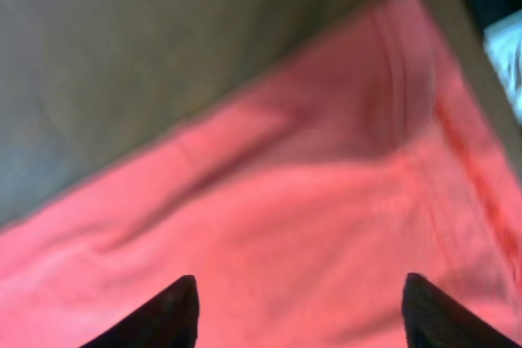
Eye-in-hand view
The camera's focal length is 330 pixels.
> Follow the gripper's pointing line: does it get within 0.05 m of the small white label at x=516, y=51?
no
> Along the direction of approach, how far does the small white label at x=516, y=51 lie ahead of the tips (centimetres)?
7.2 cm forward.
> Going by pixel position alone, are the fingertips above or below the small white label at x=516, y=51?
Below.
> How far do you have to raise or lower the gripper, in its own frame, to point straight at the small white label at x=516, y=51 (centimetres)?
6.4 cm up.
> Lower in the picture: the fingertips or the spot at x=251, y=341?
The spot at x=251, y=341.
